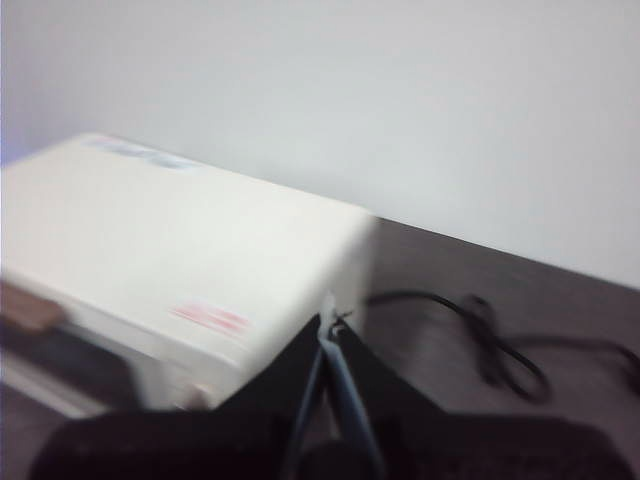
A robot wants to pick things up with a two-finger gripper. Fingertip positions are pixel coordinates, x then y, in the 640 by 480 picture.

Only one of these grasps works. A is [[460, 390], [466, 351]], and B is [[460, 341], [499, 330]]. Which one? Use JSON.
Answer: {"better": "B", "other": "misses"}

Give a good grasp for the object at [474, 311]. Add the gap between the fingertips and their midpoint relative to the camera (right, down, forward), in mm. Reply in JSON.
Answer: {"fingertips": [[462, 340], [497, 332]], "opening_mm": 48, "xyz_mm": [182, 117, 542]}

